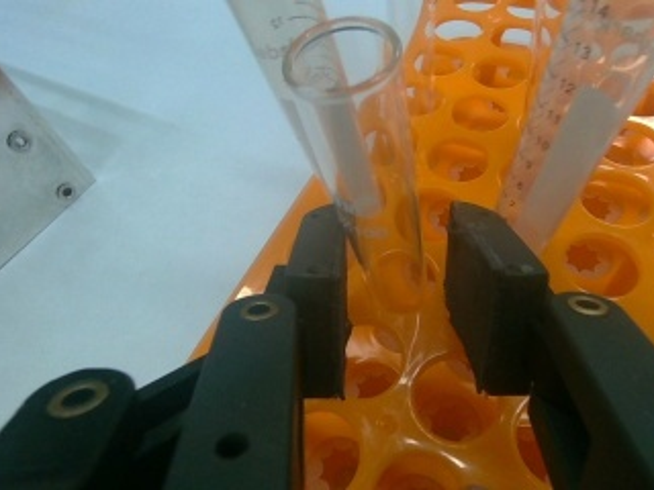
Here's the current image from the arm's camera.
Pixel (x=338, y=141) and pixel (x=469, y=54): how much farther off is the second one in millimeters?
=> 91 mm
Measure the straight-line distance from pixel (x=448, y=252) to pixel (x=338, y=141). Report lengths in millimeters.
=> 39 mm
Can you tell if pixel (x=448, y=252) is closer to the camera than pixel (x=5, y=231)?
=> yes
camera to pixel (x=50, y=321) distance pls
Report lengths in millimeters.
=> 186 mm
